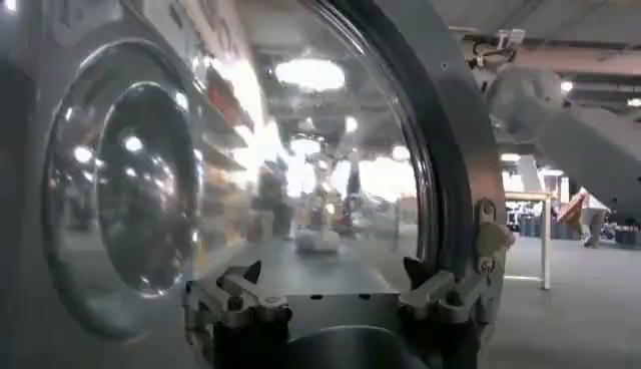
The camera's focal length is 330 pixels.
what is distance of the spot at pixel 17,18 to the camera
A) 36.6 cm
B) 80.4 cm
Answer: A
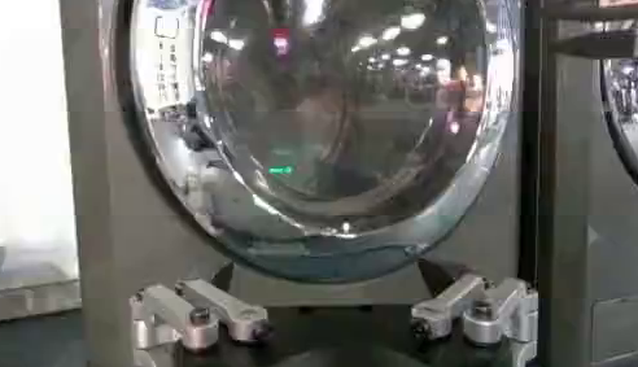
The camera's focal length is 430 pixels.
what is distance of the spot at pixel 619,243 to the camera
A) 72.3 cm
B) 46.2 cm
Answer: A
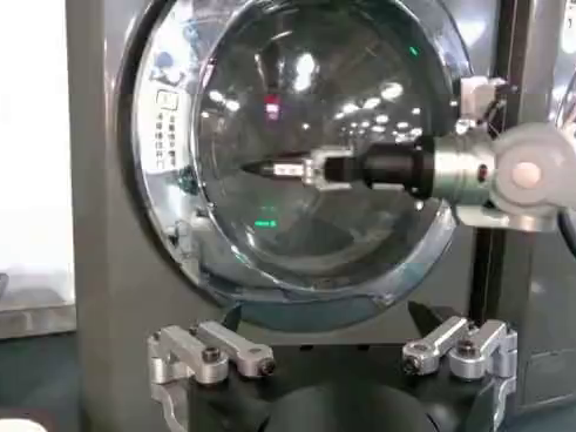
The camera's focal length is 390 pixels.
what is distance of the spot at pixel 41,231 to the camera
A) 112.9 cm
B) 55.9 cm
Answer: A
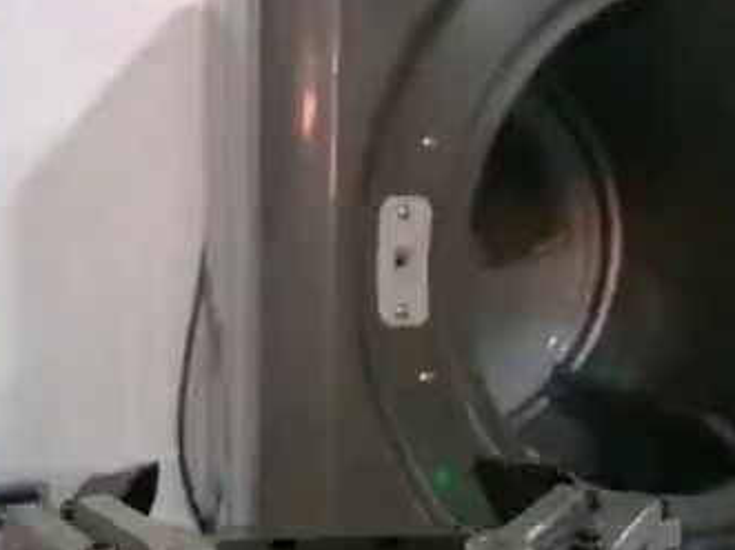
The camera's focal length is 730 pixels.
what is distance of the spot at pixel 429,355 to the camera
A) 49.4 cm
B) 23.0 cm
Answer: A
